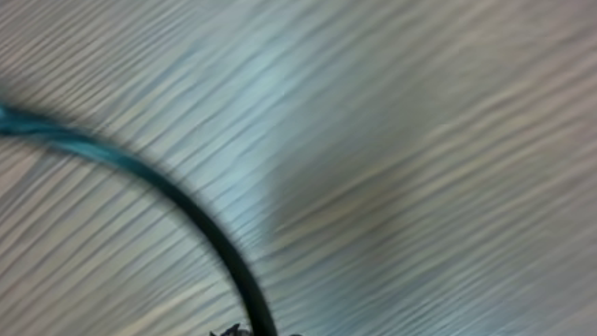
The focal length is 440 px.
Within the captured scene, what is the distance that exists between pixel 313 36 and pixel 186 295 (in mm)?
174

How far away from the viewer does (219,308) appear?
0.27 metres

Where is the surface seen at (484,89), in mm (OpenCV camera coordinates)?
(107, -45, 262)

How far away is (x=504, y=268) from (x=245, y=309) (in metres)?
0.16

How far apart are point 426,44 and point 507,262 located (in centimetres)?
13.8

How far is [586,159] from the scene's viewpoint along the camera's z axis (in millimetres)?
264

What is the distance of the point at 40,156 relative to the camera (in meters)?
0.27

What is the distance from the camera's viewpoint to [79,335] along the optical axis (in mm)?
270

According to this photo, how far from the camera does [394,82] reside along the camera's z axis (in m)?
0.26

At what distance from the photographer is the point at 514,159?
0.26 meters

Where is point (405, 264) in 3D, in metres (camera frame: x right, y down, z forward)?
(0.064, 0.058, 0.267)

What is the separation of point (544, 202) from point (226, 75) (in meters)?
0.20

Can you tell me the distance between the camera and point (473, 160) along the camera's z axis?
0.26 metres

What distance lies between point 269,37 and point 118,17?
0.09 meters

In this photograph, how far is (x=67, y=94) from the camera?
263mm

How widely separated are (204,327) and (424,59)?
208 millimetres

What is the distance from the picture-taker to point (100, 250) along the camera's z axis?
0.27m

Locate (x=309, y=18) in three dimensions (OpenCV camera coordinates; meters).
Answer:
(0.006, -0.086, 0.261)
